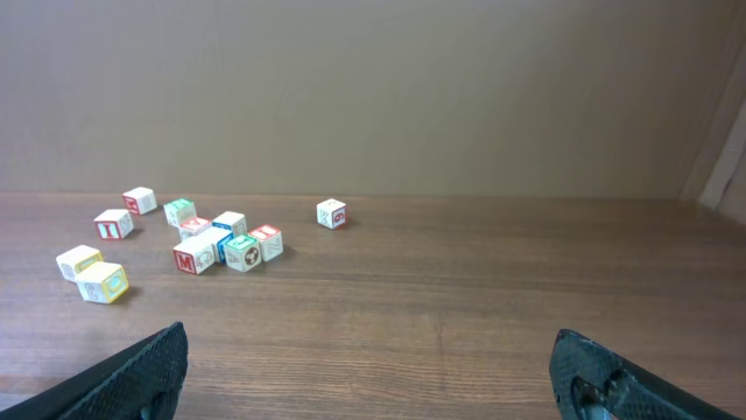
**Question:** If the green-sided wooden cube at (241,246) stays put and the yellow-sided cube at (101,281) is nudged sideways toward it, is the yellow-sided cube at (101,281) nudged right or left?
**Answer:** Right.

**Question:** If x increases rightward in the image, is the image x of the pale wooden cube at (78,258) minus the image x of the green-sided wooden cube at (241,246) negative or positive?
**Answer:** Negative.

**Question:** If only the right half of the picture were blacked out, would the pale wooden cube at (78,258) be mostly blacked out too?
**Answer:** No.

